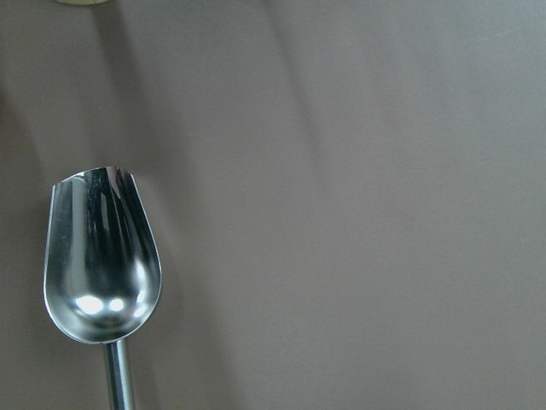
What's the camera depth reading for the point at (384, 380) in centimetres?
It's about 37.1 cm away.

Is it more than 20 cm from the camera to the point at (75, 116)?
yes

the depth at the point at (350, 124) in centimetres?
36.3 cm, roughly.

Give me the range from the camera to the point at (198, 291). Measure in centimetres.
I'd say 36.7 cm.

Distance of the point at (212, 293) from the lens in centimetres?
It's roughly 36.7 cm from the lens.

depth of the point at (477, 291)
Measure in centimetres.
The point at (477, 291) sits about 36.9 cm away.

What depth does the camera see the point at (354, 330) at in centimetres?
Close to 36.9 cm.

How far is it from the point at (350, 124) over to the point at (75, 116) in centimetres?
25.2 cm or so.

